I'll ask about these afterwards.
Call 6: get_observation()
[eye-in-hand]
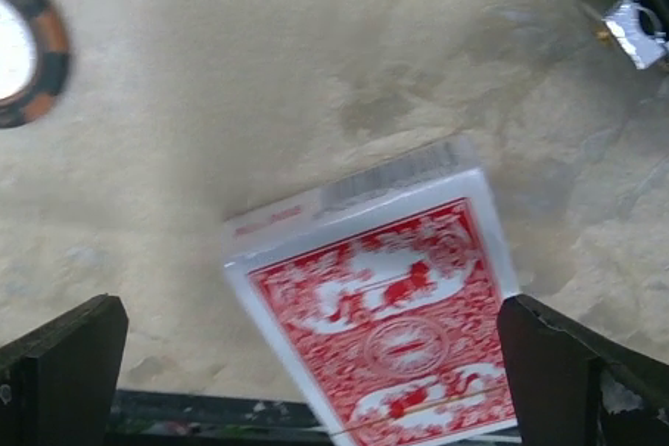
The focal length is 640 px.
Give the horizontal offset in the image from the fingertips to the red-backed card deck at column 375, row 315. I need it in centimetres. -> right 1.6
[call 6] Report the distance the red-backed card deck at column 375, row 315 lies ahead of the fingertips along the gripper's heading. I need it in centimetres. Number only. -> 0.6
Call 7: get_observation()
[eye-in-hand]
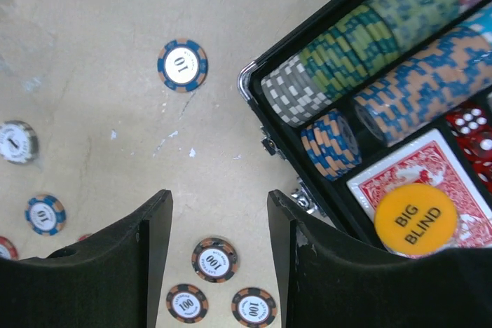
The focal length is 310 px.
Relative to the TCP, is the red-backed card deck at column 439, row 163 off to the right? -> yes
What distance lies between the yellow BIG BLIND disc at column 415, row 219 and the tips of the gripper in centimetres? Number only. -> 13.6
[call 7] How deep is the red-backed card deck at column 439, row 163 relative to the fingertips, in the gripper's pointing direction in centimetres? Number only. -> 4.0
